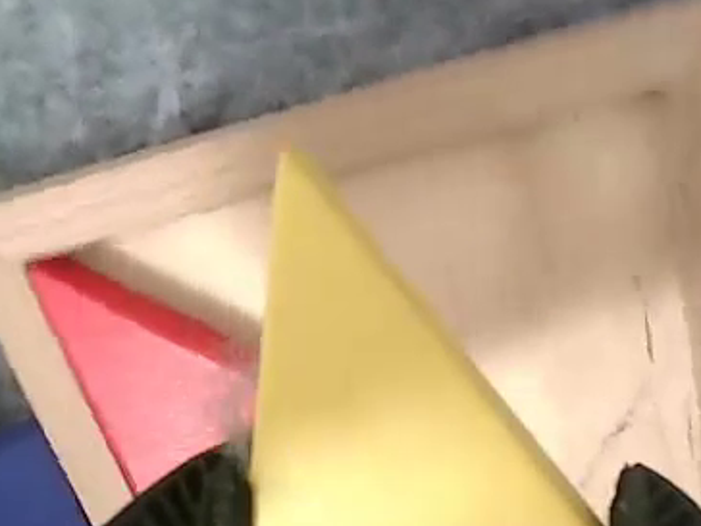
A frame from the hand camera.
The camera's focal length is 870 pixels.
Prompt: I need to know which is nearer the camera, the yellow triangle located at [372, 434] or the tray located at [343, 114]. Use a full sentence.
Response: Between the yellow triangle located at [372, 434] and the tray located at [343, 114], the one more in the foreground is the yellow triangle.

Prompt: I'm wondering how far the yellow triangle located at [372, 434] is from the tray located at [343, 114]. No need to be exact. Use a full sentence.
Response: A straight line from the tray located at [343, 114] to the yellow triangle located at [372, 434] would be 5cm long.

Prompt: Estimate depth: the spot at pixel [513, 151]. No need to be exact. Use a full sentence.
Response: The photo places the spot at pixel [513, 151] at a depth of 14cm.

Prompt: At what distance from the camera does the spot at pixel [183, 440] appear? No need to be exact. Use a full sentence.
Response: The distance from the camera to the spot at pixel [183, 440] is 16cm.

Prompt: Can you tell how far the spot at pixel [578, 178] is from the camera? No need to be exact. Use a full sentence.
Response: Along the camera's viewing axis, the spot at pixel [578, 178] is 14cm out.

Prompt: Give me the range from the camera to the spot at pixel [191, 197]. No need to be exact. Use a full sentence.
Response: Measured from the camera, the spot at pixel [191, 197] is 14cm away.

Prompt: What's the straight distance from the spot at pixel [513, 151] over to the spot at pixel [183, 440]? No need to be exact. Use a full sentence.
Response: The spot at pixel [513, 151] and the spot at pixel [183, 440] sit about 8cm from each other.

